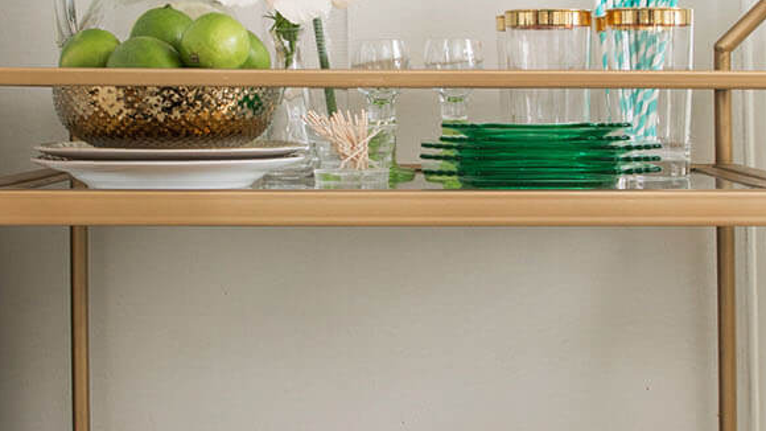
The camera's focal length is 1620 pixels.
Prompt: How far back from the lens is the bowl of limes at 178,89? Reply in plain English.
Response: Seen from the camera, the bowl of limes at 178,89 lies at a depth of 108.7 cm.

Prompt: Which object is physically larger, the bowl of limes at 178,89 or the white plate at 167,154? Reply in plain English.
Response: The larger object between the white plate at 167,154 and the bowl of limes at 178,89 turns out to be the white plate.

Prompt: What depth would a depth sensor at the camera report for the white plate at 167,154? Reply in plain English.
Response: Along the camera's viewing axis, the white plate at 167,154 is 107.7 cm out.

